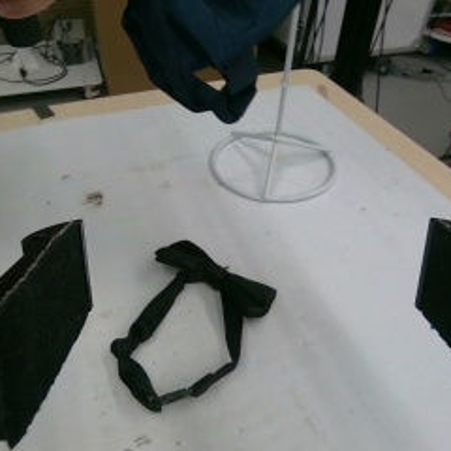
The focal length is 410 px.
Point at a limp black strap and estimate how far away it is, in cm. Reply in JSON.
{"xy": [247, 295], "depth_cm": 30.3}
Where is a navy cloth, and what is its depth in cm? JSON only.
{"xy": [192, 34], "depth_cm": 17.8}
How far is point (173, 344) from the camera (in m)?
0.287
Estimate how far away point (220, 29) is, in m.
0.180
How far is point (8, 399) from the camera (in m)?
0.066
